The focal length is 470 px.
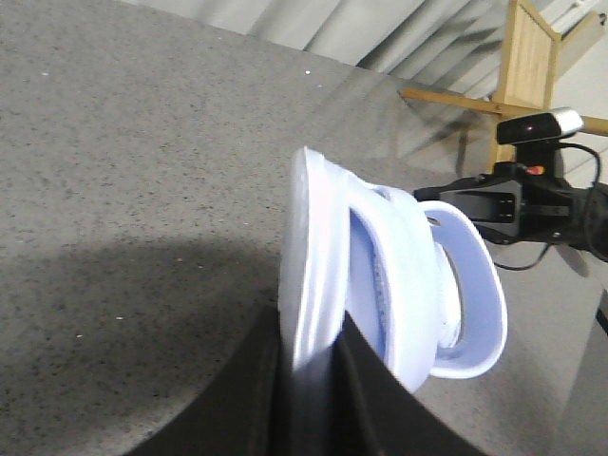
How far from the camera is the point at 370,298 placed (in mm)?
155

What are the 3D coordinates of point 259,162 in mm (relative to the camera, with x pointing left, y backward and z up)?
(48, -495, 49)

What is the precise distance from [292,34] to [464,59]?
2.060 feet

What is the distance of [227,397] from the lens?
2.91 inches

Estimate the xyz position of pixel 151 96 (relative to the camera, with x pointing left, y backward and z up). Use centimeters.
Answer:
(14.1, -43.3, 10.4)

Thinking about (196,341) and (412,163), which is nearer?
(196,341)

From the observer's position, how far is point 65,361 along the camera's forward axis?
0.262m

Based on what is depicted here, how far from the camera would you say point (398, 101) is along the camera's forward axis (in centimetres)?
94.1

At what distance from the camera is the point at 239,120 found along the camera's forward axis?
1.678ft

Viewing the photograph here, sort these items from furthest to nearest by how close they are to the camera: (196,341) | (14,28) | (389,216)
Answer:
1. (14,28)
2. (196,341)
3. (389,216)

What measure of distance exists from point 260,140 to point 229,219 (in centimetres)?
13.7

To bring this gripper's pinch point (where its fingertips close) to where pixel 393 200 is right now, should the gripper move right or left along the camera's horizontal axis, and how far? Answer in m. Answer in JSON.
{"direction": "right", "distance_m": 0.034}

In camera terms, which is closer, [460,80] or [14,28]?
[14,28]

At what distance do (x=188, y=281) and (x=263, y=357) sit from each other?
0.900 feet

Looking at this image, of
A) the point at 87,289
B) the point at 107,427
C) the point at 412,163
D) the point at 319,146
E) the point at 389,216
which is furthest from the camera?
the point at 412,163

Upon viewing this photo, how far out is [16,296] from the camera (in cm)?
26.3

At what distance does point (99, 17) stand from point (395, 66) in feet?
2.240

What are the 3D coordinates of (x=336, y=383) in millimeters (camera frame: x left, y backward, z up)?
(-6, -92, -34)

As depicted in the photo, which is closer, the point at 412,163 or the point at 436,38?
the point at 412,163

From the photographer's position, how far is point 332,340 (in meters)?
0.096

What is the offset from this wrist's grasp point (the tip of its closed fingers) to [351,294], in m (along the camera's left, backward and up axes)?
(-0.016, -0.039, 0.005)

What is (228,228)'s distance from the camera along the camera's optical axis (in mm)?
408

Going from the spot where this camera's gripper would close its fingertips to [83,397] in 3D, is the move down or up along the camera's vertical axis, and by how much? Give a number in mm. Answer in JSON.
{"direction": "down", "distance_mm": 70}

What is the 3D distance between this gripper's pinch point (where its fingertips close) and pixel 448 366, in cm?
12.0

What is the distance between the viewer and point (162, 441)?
6.2cm

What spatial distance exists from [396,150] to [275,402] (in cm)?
71.9

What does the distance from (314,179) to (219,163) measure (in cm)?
33.5
